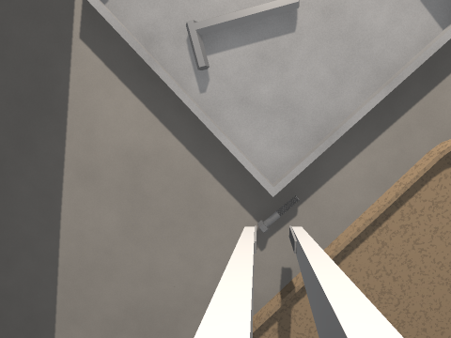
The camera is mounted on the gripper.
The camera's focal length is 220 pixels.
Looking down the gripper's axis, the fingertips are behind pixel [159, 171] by 0.017 metres.
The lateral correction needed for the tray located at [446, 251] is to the right.
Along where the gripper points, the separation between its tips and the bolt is 0.010 metres.
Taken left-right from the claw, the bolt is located 0.003 metres right.
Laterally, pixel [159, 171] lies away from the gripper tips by 0.080 metres left.
